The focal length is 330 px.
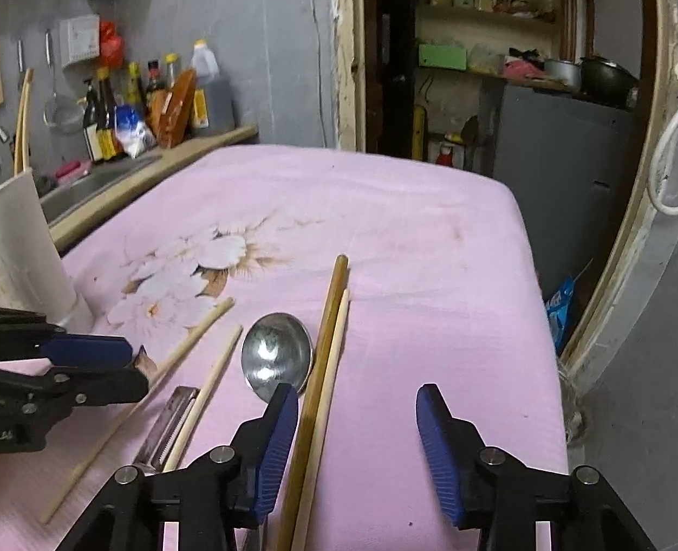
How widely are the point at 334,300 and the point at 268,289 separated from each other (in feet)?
0.181

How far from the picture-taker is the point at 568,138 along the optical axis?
794 millimetres

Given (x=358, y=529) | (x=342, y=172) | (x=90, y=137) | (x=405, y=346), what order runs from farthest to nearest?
(x=90, y=137)
(x=342, y=172)
(x=405, y=346)
(x=358, y=529)

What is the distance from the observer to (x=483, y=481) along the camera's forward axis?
0.065 metres

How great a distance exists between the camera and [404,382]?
0.153 m

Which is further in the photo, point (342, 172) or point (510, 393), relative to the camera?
point (342, 172)

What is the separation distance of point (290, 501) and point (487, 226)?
26.8 centimetres

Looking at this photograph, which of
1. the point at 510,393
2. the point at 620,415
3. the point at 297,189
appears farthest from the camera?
the point at 620,415

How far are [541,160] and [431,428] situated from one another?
3.498 feet

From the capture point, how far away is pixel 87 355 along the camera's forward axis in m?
0.145

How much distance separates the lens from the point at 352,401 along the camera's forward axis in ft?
0.488

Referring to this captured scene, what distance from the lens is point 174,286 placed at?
230mm

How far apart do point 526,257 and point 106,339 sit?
305 millimetres

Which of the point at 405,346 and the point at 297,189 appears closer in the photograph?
the point at 405,346

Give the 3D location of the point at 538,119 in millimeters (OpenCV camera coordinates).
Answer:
(591, -489, 798)

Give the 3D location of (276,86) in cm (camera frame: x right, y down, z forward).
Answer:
(-14.9, -44.6, 68.8)

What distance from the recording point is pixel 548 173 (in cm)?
88.2

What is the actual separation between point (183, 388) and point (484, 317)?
17.6cm

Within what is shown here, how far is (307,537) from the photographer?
3.86 inches

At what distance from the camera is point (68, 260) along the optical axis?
0.295 meters

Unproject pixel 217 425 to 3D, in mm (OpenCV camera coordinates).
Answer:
(-61, 72, 144)

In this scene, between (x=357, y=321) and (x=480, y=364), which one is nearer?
(x=480, y=364)

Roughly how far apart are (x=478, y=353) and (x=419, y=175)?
0.924ft
